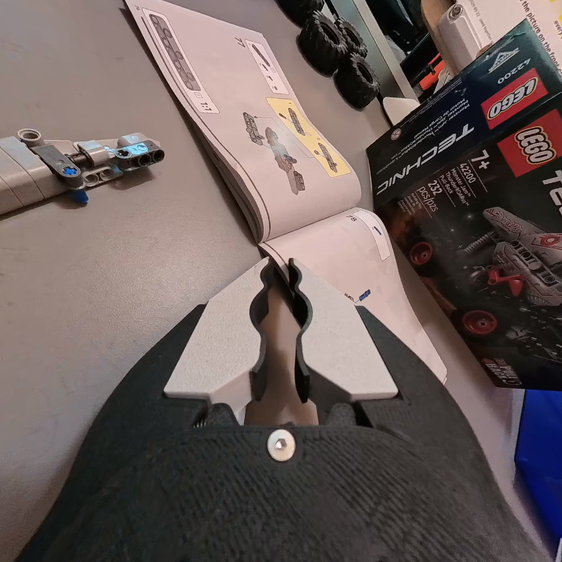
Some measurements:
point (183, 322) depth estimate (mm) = 86
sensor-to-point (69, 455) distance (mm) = 89
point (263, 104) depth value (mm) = 202
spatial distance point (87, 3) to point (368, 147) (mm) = 262
